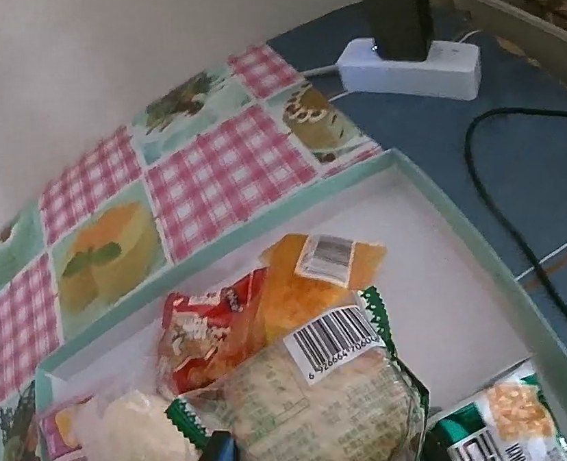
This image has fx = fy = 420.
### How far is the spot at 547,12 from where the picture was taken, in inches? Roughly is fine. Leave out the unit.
16

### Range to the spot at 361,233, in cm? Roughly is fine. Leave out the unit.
26

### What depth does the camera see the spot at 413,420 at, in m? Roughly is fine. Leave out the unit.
0.10

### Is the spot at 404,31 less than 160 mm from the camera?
No

